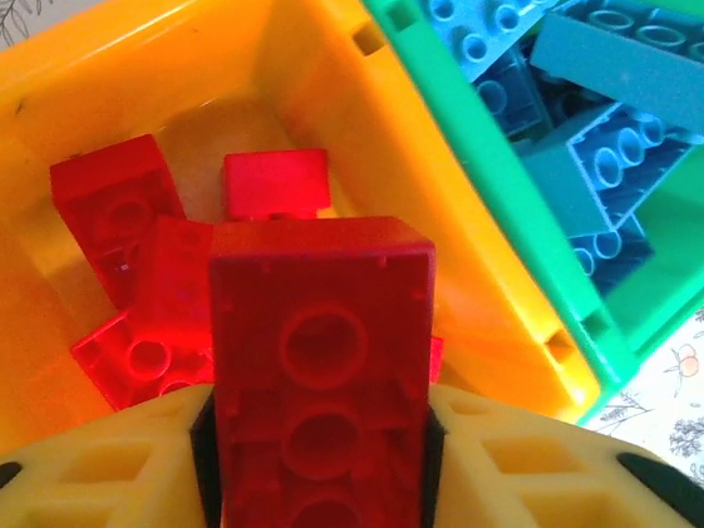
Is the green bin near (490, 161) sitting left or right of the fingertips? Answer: The answer is right.
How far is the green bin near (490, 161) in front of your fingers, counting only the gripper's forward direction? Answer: Around 4.3 cm to go.
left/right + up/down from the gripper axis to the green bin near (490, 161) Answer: Go 4.2 cm right and 3.5 cm up.
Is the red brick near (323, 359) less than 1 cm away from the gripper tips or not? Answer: no
